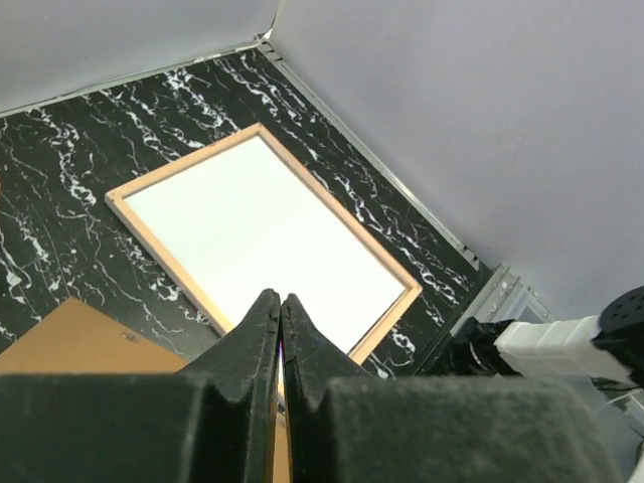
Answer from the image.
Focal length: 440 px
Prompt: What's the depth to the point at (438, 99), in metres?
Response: 0.865

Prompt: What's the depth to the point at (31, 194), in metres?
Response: 0.578

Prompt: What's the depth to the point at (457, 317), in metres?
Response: 0.821

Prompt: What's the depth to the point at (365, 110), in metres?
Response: 0.971

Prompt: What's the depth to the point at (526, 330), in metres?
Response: 0.603

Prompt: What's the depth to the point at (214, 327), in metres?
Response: 0.594

